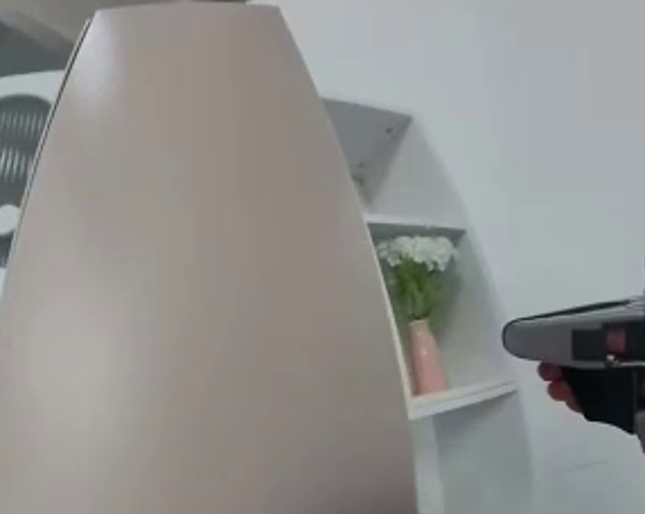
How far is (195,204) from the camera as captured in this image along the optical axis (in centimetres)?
7.2

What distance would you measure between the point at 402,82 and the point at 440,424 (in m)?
0.932

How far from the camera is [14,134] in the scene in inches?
15.15

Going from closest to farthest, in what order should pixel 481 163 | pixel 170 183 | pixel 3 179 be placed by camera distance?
pixel 170 183 → pixel 3 179 → pixel 481 163

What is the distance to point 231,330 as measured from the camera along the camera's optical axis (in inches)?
2.44

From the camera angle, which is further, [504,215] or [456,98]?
[456,98]

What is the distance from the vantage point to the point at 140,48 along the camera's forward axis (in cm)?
9.4

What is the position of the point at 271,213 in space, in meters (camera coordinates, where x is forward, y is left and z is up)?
(0.080, 0.011, 0.010)

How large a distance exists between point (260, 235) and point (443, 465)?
85.4cm

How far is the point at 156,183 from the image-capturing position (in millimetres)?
71

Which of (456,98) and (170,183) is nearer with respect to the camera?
(170,183)

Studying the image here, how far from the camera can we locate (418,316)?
2.139 feet

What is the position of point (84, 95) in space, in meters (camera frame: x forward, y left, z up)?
(0.078, 0.062, 0.050)

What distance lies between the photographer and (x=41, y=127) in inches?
16.15

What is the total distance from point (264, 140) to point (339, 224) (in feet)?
0.097

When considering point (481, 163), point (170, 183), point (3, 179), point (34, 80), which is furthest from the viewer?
point (481, 163)

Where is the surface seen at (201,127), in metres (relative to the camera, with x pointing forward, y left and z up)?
(0.085, 0.029, 0.035)

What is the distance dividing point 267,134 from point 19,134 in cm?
55.5

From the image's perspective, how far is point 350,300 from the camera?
7.9cm

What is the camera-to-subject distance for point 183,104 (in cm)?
8.7

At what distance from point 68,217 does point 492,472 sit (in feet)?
2.659

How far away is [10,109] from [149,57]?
22.37 inches

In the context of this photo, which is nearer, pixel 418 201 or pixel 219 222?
pixel 219 222
